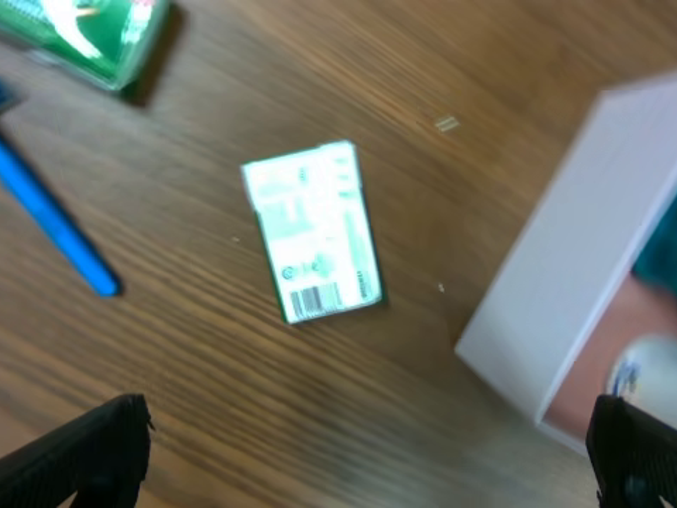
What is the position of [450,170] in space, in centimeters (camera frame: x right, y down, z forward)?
(6.7, -5.0, 27.0)

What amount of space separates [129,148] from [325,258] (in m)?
0.117

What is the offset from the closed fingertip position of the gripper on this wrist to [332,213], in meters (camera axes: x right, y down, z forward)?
(-0.009, -0.054, 0.141)

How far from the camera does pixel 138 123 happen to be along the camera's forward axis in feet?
0.801

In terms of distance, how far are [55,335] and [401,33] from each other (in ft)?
0.820

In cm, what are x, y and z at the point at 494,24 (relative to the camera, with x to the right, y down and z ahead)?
(9.2, -13.5, 26.2)

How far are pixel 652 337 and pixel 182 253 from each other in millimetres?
314

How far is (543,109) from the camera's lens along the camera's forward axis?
0.897 ft

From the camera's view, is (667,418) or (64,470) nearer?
(64,470)

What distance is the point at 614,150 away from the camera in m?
0.237

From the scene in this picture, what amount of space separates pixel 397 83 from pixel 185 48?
0.374ft

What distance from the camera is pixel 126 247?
252mm

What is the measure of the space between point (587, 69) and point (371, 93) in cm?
14.0

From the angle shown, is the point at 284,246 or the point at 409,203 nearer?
the point at 284,246

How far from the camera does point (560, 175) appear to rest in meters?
0.275

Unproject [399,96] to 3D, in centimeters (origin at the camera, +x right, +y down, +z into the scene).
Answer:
(3.5, -9.0, 26.1)

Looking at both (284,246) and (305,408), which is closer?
(284,246)

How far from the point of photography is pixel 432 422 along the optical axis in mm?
291

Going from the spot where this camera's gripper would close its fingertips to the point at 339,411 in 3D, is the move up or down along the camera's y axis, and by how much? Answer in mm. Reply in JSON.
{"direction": "down", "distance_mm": 63}

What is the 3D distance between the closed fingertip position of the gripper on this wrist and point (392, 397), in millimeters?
200

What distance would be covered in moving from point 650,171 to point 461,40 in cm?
12.7

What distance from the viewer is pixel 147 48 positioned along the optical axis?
0.226 metres

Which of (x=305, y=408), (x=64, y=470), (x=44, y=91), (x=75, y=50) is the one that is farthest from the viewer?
(x=305, y=408)

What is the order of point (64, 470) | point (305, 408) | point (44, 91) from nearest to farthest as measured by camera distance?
point (64, 470) → point (44, 91) → point (305, 408)

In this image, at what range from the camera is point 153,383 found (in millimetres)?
264

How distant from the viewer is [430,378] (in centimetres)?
28.7

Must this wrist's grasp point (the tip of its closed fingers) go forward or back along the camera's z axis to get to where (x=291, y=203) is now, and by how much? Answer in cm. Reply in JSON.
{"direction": "forward", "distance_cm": 13.8}
